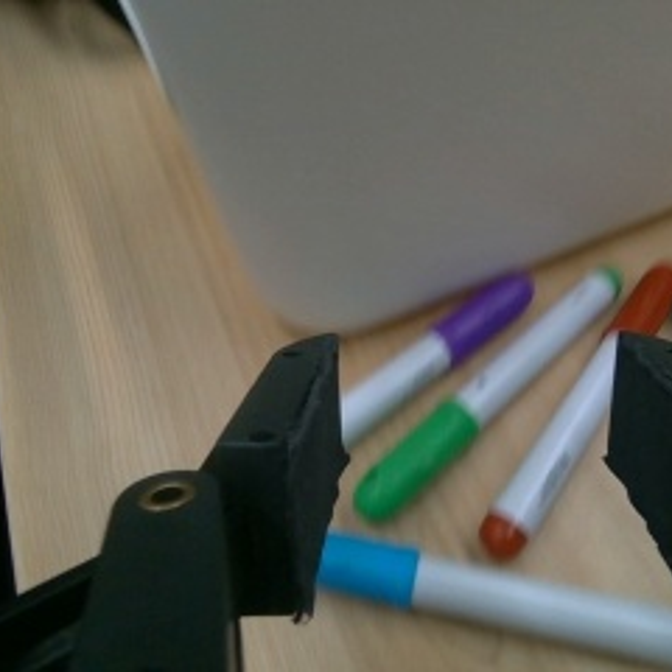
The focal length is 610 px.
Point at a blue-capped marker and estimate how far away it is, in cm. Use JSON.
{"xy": [508, 597], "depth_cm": 17.0}
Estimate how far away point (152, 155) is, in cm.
28.9
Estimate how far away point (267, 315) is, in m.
0.239
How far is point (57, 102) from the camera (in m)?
0.309
